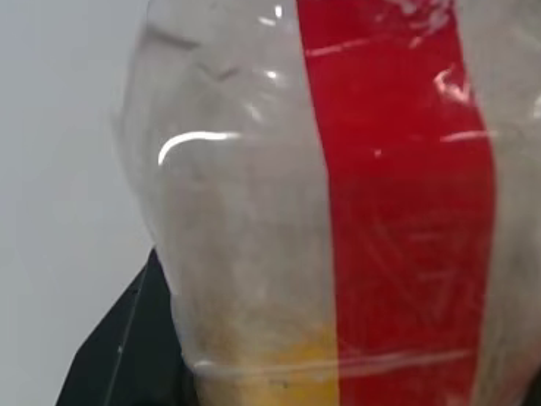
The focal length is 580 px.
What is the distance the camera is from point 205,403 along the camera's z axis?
0.220 ft

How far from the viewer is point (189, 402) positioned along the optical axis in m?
0.065

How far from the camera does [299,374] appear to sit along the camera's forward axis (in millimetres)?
62

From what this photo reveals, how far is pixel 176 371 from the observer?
63mm

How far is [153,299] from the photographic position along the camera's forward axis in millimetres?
72

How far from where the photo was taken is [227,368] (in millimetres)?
64

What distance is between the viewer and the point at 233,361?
0.063m
